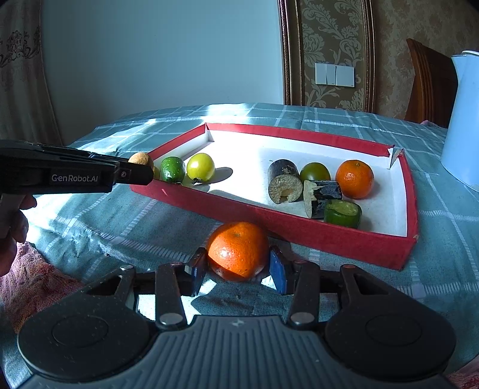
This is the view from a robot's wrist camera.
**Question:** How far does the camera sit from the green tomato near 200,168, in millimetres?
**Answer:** 253 mm

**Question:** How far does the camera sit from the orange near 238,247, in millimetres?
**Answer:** 127 mm

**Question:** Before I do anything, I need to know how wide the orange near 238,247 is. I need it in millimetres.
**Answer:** 37 mm

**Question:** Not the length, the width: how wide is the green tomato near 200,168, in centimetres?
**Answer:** 3.4 cm

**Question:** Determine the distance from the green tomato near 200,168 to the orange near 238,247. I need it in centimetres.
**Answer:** 14.8 cm

